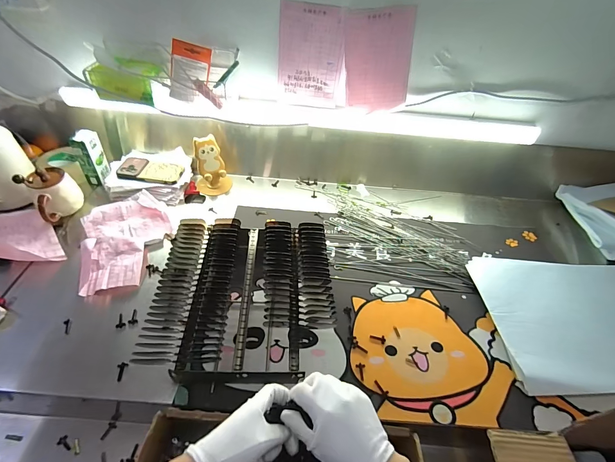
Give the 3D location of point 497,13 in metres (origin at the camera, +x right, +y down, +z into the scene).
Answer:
(0.387, -0.444, 0.623)

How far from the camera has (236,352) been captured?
0.48m

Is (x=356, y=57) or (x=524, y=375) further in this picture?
(x=356, y=57)

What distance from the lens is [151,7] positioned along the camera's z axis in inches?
25.54

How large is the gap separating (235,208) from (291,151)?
1.333ft

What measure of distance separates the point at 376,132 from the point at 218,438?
760mm

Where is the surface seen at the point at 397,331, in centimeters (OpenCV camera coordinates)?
(17.3, 19.2, 58.8)

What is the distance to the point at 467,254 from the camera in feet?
2.37

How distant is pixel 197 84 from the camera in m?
0.65

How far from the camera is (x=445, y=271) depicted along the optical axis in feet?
2.27

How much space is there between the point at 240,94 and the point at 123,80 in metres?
0.25

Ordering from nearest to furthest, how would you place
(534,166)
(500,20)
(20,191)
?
(500,20) < (20,191) < (534,166)

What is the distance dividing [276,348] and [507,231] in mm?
654

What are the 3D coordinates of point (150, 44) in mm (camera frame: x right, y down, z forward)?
(-355, -420, 690)

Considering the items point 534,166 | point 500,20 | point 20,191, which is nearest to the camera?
point 500,20

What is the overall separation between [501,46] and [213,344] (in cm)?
85.3

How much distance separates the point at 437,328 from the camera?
59.7cm

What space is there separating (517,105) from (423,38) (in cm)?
29.8

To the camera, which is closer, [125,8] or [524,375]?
[524,375]

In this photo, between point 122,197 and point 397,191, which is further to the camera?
point 397,191

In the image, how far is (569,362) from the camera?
543mm

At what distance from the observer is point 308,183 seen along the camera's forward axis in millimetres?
894

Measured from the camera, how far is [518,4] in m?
0.61
